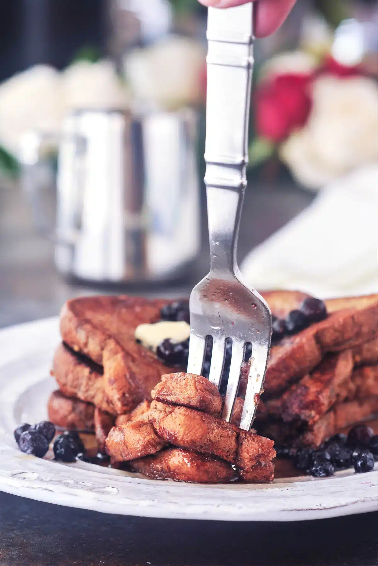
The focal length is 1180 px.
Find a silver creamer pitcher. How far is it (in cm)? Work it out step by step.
Pixel: (123, 194)
Endpoints: (104, 111), (140, 280)
Span in the image = sqrt((140 - 104)**2 + (280 - 111)**2) = 173 px
Physical span ~ 9.8 cm
Depth = focal length * physical span / span in the image = 1180 * 9.8 / 173 = 66.8 cm
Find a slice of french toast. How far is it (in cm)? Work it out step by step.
Pixel: (113, 346)
Endpoints: (93, 296), (136, 405)
Span in the image = sqrt((136 - 93)**2 + (405 - 296)**2) = 117 px
Physical span ~ 4.3 cm
Depth = focal length * physical span / span in the image = 1180 * 4.3 / 117 = 43.4 cm
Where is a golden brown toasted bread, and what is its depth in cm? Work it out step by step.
Pixel: (209, 435)
Endpoints: (148, 413), (273, 457)
Span in the image = sqrt((273 - 148)**2 + (457 - 413)**2) = 133 px
Physical span ~ 4.2 cm
Depth = focal length * physical span / span in the image = 1180 * 4.2 / 133 = 37.3 cm
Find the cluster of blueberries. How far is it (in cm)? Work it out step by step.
Pixel: (60, 445)
Endpoints: (14, 432), (107, 458)
Span in the image = sqrt((107 - 14)**2 + (458 - 432)**2) = 97 px
Physical span ~ 3.3 cm
Depth = focal length * physical span / span in the image = 1180 * 3.3 / 97 = 40.1 cm
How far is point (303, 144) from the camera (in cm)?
84.5
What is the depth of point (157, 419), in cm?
37.9
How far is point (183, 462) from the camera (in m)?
0.374
